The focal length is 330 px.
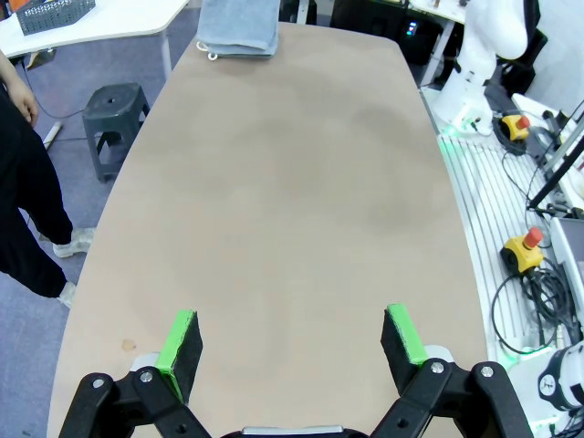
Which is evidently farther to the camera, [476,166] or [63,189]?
[63,189]

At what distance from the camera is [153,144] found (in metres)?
0.553

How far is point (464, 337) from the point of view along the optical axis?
0.415m

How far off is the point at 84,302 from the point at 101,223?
13.0cm

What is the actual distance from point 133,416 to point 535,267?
81.4cm

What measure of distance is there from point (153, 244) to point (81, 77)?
2.547m

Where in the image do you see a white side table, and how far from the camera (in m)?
[119, 20], 0.872 m

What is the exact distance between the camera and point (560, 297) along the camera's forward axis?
60.1cm

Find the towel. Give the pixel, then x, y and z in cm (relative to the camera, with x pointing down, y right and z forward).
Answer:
(238, 30), at (-44.1, -11.8, 65.5)

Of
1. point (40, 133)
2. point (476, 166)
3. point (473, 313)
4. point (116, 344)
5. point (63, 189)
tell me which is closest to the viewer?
point (116, 344)

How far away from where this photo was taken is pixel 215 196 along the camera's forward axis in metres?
0.501

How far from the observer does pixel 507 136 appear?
914 millimetres

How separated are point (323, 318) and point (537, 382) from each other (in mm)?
417

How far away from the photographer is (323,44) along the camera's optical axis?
0.816m

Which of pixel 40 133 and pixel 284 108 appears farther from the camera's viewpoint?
pixel 40 133

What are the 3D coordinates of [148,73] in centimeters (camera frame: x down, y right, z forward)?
(-113.9, -106.9, 214.5)

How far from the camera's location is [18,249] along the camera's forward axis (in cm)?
76.1

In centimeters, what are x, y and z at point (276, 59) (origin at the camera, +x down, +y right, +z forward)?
(-40.6, -3.4, 74.3)

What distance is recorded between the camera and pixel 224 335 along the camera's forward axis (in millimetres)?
390

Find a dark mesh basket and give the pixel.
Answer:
[55, 14]
